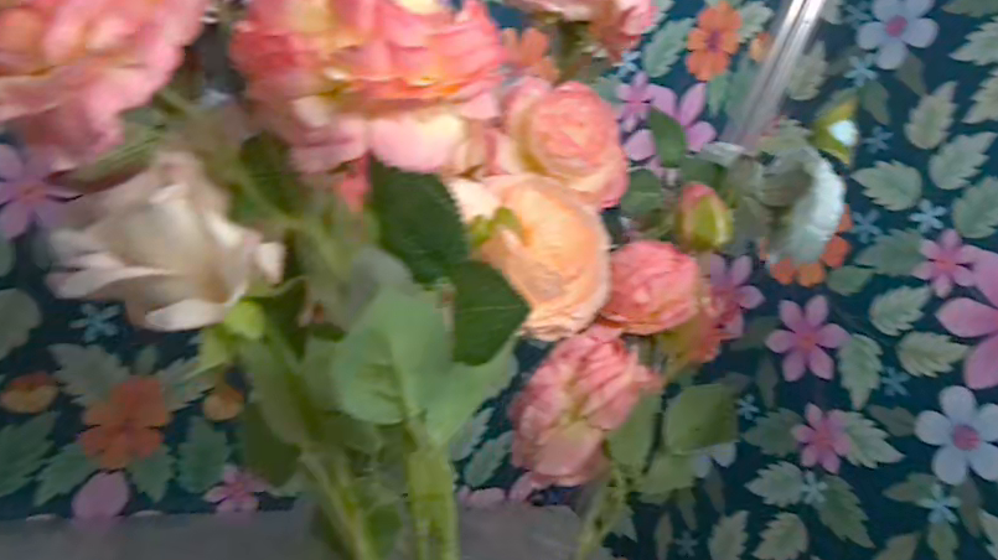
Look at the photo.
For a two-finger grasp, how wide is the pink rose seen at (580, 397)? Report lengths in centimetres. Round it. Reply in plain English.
A grasp on the pink rose seen at (580, 397) requires a jaw opening of about 4 centimetres.
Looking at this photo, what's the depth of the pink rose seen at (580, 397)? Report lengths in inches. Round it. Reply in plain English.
The distance between the lens and the pink rose seen at (580, 397) is 15 inches.
